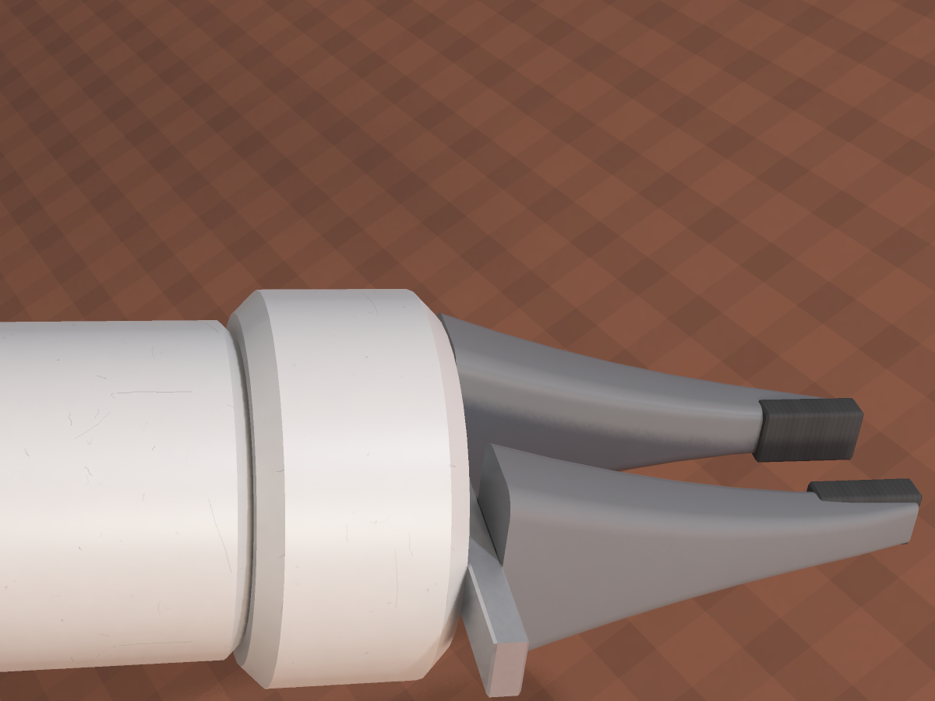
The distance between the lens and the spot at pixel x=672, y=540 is 318 mm.
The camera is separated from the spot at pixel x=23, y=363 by 300 mm.
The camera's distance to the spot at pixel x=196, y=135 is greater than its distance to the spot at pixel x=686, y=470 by 231 mm.
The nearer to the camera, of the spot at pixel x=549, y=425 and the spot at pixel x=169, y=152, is the spot at pixel x=549, y=425.
